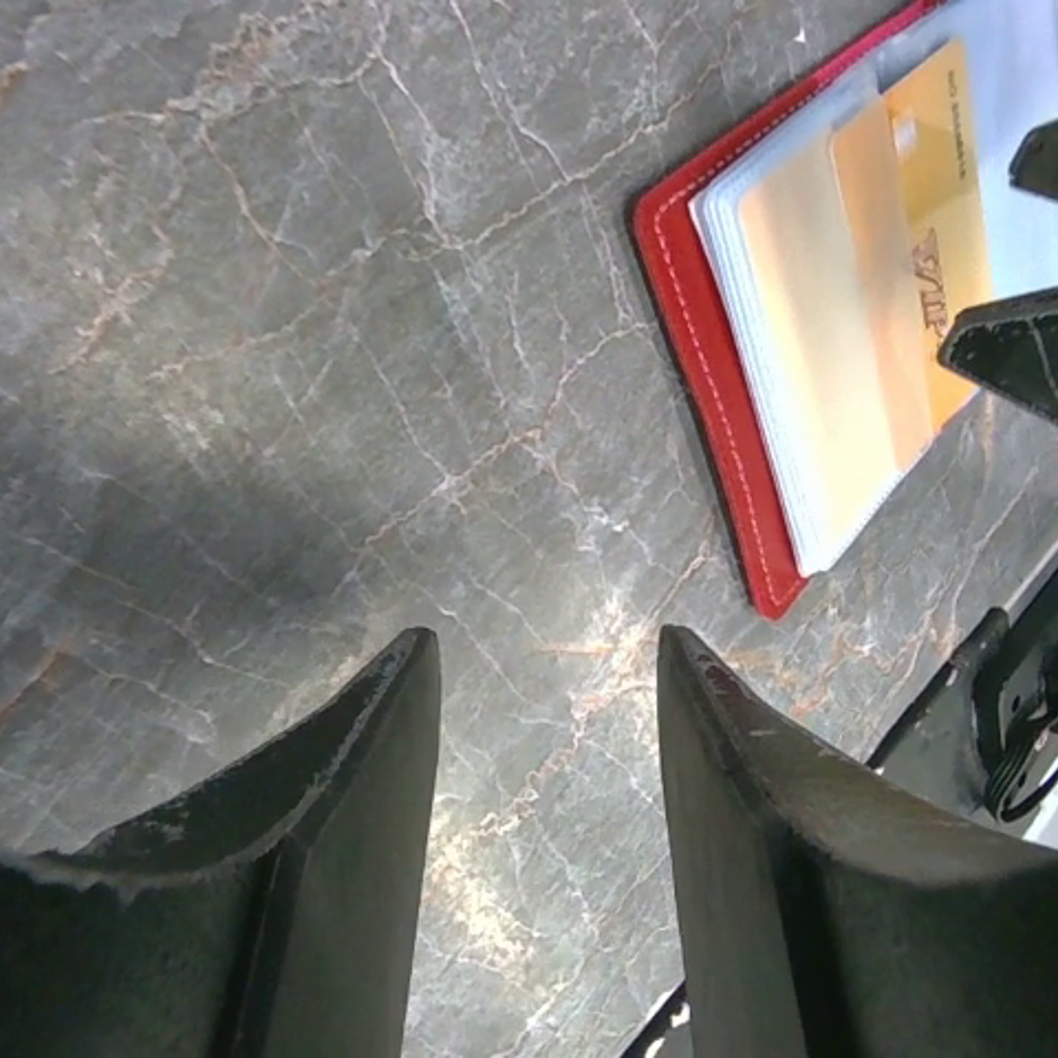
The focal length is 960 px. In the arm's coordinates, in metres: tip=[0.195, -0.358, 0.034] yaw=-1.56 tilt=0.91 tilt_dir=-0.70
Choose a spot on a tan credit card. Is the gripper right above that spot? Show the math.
Tan credit card: at (929, 100)
Where the gripper would land: (453, 611)
Gap right in the image ≈ 0.119 m
Gap up in the image ≈ 0.096 m
Image right, in the arm's axes = (cos(yaw), sin(yaw)) = (cos(-1.56), sin(-1.56)) = (0.011, -1.000)
Image up, in the arm's axes = (-sin(yaw), cos(yaw)) = (1.000, 0.011)
Move = gap right * image right + gap up * image up = 0.119 * (0.011, -1.000) + 0.096 * (1.000, 0.011) = (0.097, -0.118) m
Goal = tip + move = (0.195, -0.358) + (0.097, -0.118) = (0.292, -0.476) m
Length of the move = sqrt(0.097^2 + (-0.118)^2) = 0.153 m
Lined up (within 0.02 m)? 0.153 >= 0.02, so no
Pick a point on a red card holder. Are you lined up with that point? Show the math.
Red card holder: at (675, 263)
Where the gripper would land: (453, 611)
Gap right in the image ≈ 0.045 m
Gap up in the image ≈ 0.060 m
Image right, in the arm's axes = (cos(yaw), sin(yaw)) = (cos(-1.56), sin(-1.56)) = (0.011, -1.000)
Image up, in the arm's axes = (-sin(yaw), cos(yaw)) = (1.000, 0.011)
Move = gap right * image right + gap up * image up = 0.045 * (0.011, -1.000) + 0.060 * (1.000, 0.011) = (0.060, -0.044) m
Goal = tip + move = (0.195, -0.358) + (0.060, -0.044) = (0.255, -0.402) m
Length of the move = sqrt(0.060^2 + (-0.044)^2) = 0.074 m
Lined up (within 0.02 m)? 0.074 >= 0.02, so no
